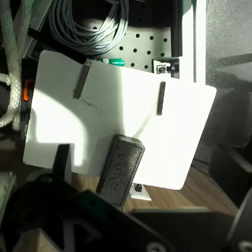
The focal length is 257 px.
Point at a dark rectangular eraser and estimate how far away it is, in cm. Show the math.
Location: (120, 168)
Endpoints: (104, 165), (134, 176)
Span in pixels = sqrt((134 - 104)**2 + (176 - 165)**2) = 32 px
Actual span ~ 5.6 cm
Depth = focal length * actual span / span in pixels = 257 * 5.6 / 32 = 45.0 cm
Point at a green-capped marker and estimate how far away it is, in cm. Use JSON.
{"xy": [117, 62], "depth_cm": 44.7}
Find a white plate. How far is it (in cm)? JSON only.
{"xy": [173, 146], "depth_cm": 46.5}
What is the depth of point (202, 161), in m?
1.527
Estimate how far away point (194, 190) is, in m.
1.208
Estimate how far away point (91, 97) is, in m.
0.430
